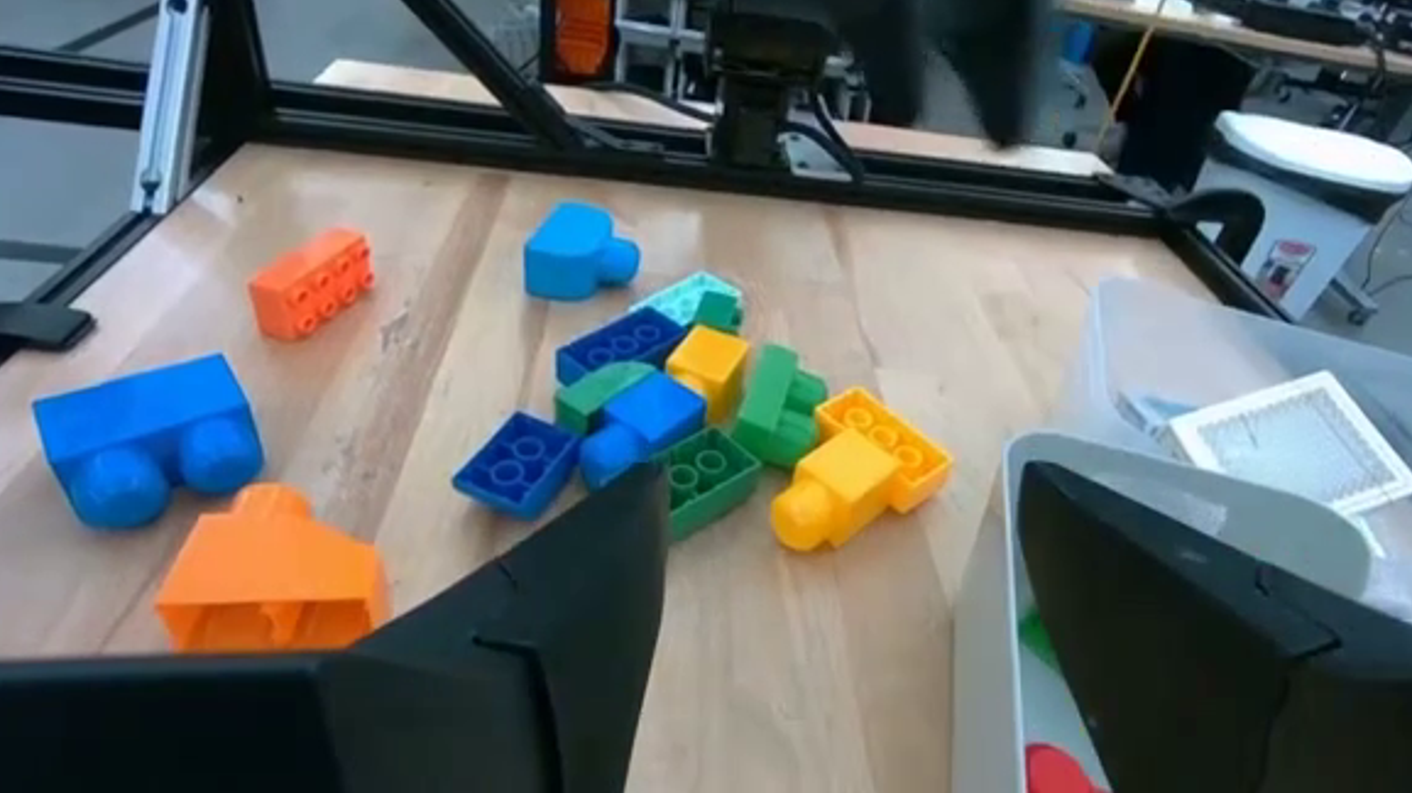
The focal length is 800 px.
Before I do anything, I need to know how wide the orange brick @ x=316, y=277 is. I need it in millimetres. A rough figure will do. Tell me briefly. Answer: Just about 36 mm.
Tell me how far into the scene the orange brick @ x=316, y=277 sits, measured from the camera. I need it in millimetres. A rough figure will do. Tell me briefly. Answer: Somewhere near 396 mm.
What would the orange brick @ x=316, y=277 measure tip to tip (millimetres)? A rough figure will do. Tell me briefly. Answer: About 64 mm, I think.
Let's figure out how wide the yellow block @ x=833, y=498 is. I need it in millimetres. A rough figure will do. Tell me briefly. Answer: Just about 38 mm.
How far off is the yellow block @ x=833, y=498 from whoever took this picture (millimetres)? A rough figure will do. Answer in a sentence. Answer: The depth is 331 mm.
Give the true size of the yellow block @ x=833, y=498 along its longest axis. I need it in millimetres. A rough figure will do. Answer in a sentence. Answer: It's 60 mm long.
